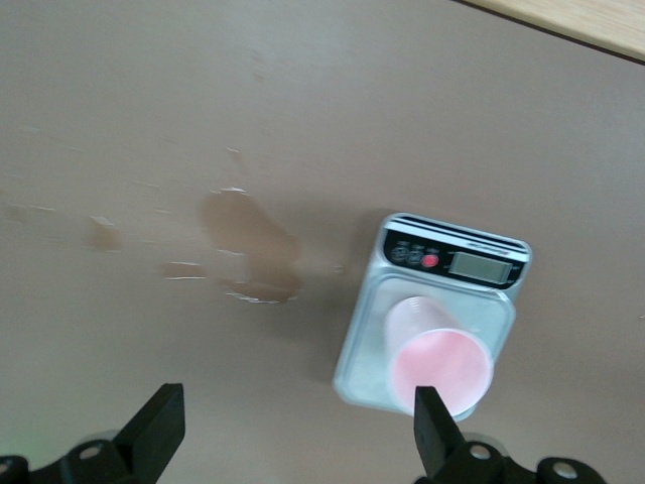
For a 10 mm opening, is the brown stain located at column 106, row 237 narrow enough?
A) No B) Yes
A
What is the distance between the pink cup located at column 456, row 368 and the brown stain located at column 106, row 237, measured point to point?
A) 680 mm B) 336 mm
B
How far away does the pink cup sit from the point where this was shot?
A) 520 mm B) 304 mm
B
